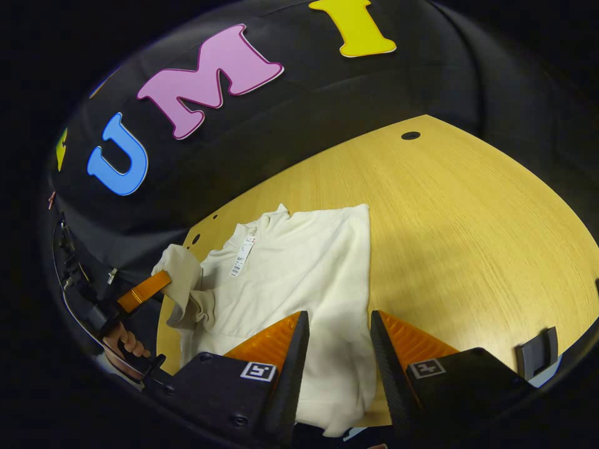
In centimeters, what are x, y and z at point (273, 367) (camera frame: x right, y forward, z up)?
(-1.5, 6.8, -7.2)

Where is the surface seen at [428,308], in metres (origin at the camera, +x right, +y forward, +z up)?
(0.146, 0.178, -0.112)

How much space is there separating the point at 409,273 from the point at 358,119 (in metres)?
0.54

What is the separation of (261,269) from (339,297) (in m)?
0.19

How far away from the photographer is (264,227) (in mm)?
477

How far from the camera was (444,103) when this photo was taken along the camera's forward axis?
41.2 centimetres

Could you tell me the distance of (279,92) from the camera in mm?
422

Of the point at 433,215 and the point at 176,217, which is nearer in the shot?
the point at 433,215

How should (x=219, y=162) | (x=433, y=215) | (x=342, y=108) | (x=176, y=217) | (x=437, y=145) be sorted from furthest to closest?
(x=176, y=217), (x=219, y=162), (x=342, y=108), (x=437, y=145), (x=433, y=215)

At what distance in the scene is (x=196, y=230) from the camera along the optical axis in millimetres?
821

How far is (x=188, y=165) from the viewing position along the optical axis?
0.58m

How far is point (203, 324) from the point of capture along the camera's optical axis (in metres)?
0.37

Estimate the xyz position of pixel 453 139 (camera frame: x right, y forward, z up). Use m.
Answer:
(0.367, 0.343, 0.248)

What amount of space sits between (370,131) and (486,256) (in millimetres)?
566

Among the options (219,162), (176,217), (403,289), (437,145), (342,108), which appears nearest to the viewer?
(403,289)

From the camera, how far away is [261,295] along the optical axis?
1.101 feet

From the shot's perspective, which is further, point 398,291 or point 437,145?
point 437,145

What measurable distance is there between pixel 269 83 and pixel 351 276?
1.762 feet

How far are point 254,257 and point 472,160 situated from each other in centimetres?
52.9

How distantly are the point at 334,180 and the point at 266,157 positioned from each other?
0.878ft

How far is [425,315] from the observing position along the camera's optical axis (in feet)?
0.57

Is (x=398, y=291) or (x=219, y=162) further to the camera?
(x=219, y=162)

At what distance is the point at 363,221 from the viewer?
0.31 metres
